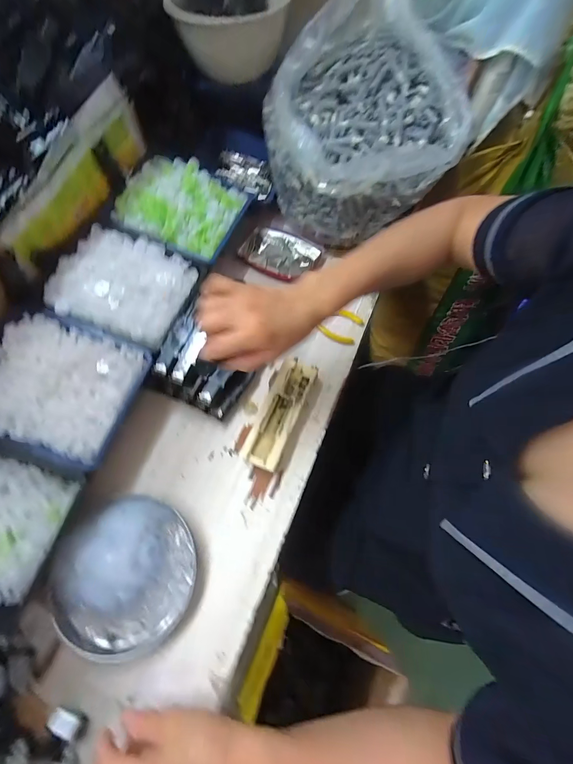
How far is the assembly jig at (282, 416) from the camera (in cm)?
40.8
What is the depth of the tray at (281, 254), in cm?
50.8
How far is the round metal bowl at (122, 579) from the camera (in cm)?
34.1
